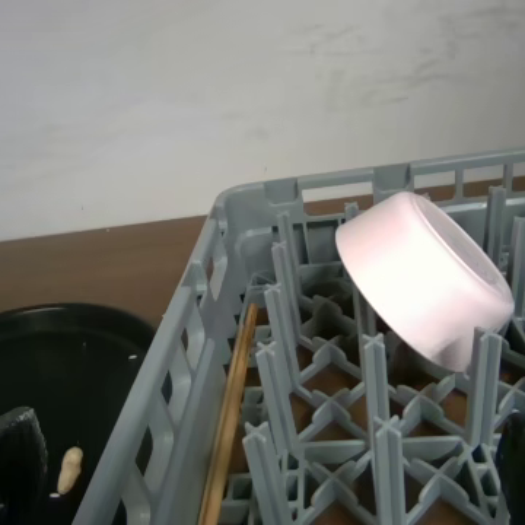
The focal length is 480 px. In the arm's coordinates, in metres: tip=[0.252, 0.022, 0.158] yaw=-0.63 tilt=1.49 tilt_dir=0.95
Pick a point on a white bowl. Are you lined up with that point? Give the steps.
White bowl: at (429, 279)
Going straight down, the gripper lands: below the picture
Offset right in the picture ~ 0.077 m
Offset up in the picture ~ 0.153 m
Picture right, in the arm's axes = (cos(yaw), sin(yaw)) = (cos(-0.63), sin(-0.63)) = (0.808, -0.589)
Picture up, in the arm's axes = (-sin(yaw), cos(yaw)) = (0.589, 0.808)
Move = offset right * picture right + offset up * picture up = 0.077 * (0.808, -0.589) + 0.153 * (0.589, 0.808) = (0.152, 0.078) m
Target = tip + move = (0.252, 0.022) + (0.152, 0.078) = (0.404, 0.100) m
Distance to move = sqrt(0.152**2 + 0.078**2) = 0.171 m
Lined up (within 0.02 m)? 0.171 >= 0.02, so no
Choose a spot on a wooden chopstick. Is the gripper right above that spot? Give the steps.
Wooden chopstick: at (218, 471)
Going straight down, the gripper lands: below the picture
Offset right in the picture ~ -0.052 m
Offset up in the picture ~ 0.102 m
Picture right, in the arm's axes = (cos(yaw), sin(yaw)) = (cos(-0.63), sin(-0.63)) = (0.808, -0.589)
Picture up, in the arm's axes = (-sin(yaw), cos(yaw)) = (0.589, 0.808)
Move = offset right * picture right + offset up * picture up = -0.052 * (0.808, -0.589) + 0.102 * (0.589, 0.808) = (0.018, 0.113) m
Target = tip + move = (0.252, 0.022) + (0.018, 0.113) = (0.270, 0.135) m
Distance to move = sqrt(0.018**2 + 0.113**2) = 0.114 m
Lined up (within 0.02 m)? 0.114 >= 0.02, so no
